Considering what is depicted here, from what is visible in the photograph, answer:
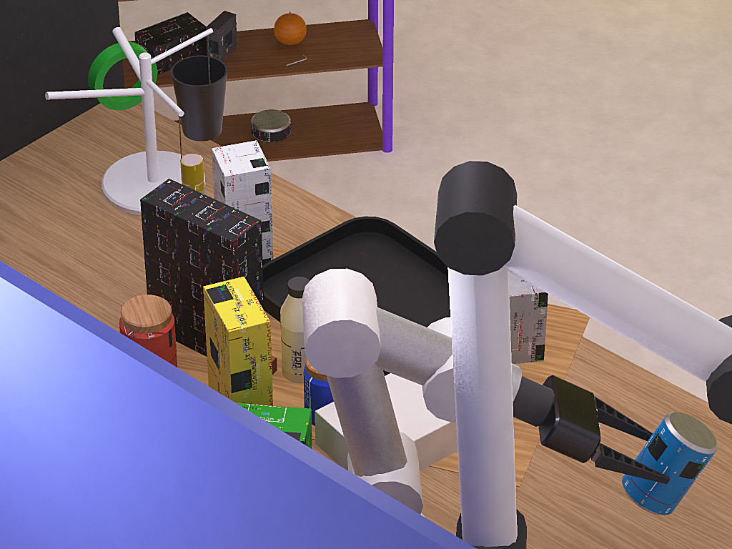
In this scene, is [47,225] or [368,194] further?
[368,194]

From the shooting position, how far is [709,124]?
16.397 feet

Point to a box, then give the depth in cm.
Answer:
[238, 343], 295.0 cm

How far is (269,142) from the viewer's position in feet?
16.151

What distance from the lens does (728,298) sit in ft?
14.842

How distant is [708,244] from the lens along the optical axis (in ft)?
15.287

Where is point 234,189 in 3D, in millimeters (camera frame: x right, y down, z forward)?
(-183, -118, 3195)

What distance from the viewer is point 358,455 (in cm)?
273.6

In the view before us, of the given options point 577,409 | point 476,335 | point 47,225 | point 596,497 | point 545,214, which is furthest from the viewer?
point 545,214

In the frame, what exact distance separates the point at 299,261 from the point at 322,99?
1786 millimetres

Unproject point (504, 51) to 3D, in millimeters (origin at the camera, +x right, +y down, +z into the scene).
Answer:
(313, -504, 5224)

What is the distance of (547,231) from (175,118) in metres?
2.700

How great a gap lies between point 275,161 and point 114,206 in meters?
1.477

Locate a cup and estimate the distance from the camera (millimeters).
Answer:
(200, 96), 3431 millimeters

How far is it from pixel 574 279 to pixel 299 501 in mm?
366

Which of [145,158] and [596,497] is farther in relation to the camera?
[145,158]

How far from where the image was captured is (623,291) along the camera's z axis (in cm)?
240.7

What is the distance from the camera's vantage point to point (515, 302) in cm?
308.2

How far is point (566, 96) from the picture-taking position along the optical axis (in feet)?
16.667
